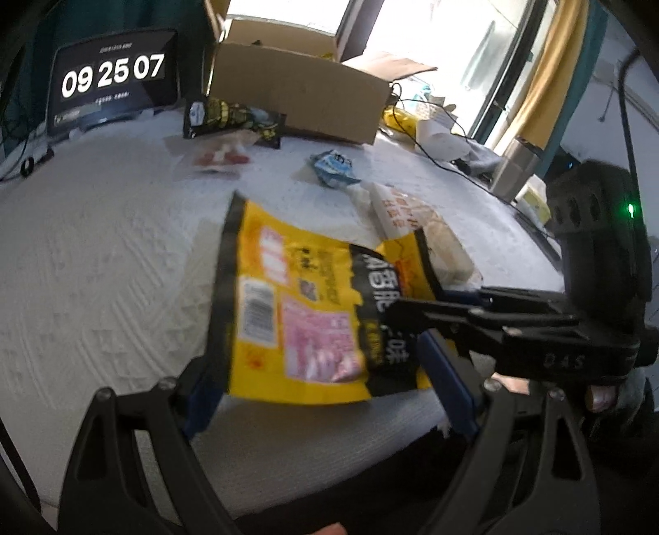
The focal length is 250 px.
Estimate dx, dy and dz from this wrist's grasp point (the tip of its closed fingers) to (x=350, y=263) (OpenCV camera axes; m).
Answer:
(0.015, -0.037, 0.027)

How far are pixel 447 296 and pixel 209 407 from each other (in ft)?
0.472

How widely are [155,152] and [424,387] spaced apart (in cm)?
33.3

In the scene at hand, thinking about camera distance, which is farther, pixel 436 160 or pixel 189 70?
pixel 436 160

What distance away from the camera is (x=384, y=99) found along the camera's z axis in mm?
329

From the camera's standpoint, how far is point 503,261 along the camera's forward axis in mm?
284

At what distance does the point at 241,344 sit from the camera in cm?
8.7

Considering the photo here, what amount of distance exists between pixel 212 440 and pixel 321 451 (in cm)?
5.2

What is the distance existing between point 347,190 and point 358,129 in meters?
0.153

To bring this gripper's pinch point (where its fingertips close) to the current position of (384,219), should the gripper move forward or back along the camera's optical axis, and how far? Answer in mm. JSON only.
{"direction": "forward", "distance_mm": 89}

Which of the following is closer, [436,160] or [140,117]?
[140,117]

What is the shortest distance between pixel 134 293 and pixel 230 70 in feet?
0.921

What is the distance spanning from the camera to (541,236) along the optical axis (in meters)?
0.412

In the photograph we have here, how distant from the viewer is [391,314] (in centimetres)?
13.3

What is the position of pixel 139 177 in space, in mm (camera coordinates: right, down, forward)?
(-180, -85, 183)

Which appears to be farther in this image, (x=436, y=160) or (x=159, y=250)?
(x=436, y=160)

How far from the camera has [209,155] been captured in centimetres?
20.4

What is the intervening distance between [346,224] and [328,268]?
86 millimetres

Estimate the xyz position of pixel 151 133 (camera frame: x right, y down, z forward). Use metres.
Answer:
(-0.234, -0.178, 0.243)

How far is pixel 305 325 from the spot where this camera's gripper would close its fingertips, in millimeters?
21

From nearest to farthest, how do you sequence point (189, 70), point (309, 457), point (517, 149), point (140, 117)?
point (309, 457) < point (140, 117) < point (189, 70) < point (517, 149)

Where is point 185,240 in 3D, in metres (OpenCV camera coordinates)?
(-0.099, -0.018, 0.158)

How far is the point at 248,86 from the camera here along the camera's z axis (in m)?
0.251

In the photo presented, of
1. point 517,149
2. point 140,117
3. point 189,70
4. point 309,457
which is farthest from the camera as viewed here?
point 517,149

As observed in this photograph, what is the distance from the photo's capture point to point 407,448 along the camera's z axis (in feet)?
0.357

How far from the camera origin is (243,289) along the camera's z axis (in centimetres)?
10.0

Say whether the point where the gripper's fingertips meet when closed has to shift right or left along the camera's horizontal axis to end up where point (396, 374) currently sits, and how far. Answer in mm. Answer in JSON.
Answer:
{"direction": "right", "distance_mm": 37}
